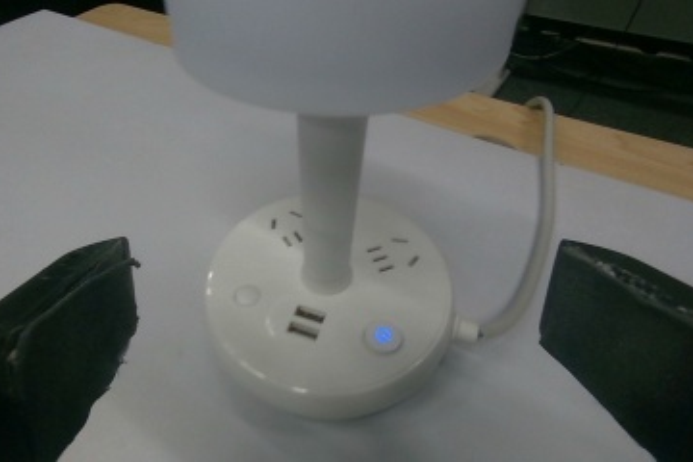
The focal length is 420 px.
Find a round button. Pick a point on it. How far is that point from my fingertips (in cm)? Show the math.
Where the fingertips would meet: pixel (326, 255), depth ≈ 11.2 cm
Round button: pixel (384, 333), depth ≈ 17.6 cm
Ahead = object depth - fingertip depth = 17.6 - 11.2 = 6.4 cm
Right of the fingertips ≈ 2.9 cm
Down from the fingertips ≈ 3.7 cm
Total distance = √(ahead² + right² + down²) = √(6.4² + 2.9² + 3.7²) = 7.9 cm
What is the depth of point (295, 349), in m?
0.174
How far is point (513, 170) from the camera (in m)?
0.292
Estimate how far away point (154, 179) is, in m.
0.296
